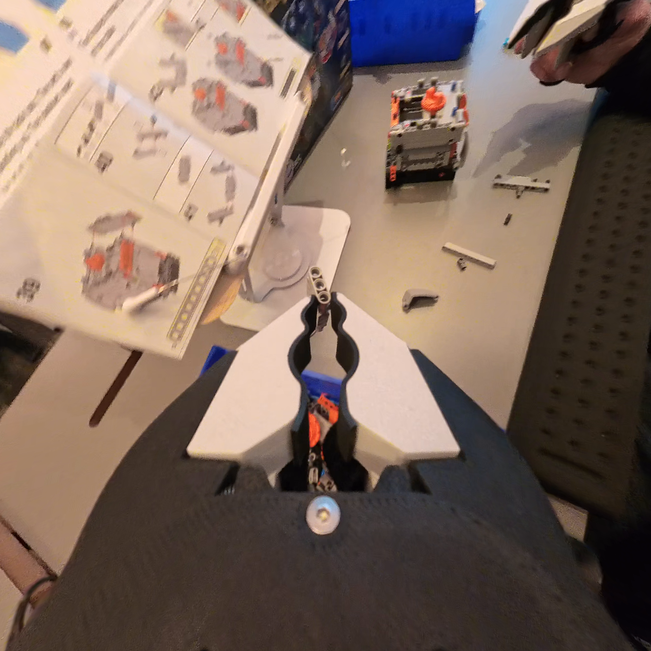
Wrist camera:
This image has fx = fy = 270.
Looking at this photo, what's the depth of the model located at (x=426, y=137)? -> About 35.5 cm.
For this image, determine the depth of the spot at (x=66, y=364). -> It's roughly 45.4 cm from the lens.
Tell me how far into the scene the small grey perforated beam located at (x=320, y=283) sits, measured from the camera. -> The depth is 14.7 cm.
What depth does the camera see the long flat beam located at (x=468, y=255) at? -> About 37.2 cm.
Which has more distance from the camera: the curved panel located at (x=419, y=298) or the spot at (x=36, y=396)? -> The spot at (x=36, y=396), it's more distant.
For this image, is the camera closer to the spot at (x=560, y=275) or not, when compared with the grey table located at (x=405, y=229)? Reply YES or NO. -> YES
